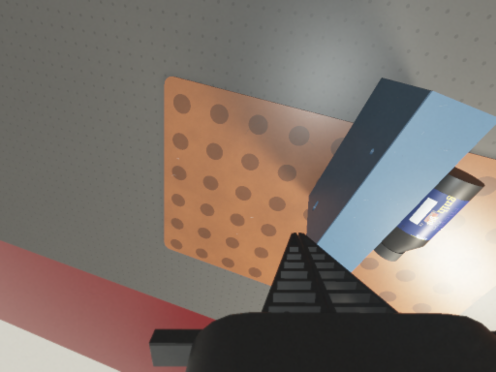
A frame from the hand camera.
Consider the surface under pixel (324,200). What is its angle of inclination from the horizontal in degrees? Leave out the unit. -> 90
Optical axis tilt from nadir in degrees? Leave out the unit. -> 32
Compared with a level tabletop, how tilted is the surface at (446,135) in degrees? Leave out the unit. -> 0
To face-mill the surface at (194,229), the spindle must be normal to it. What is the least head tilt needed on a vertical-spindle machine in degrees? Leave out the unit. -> 0
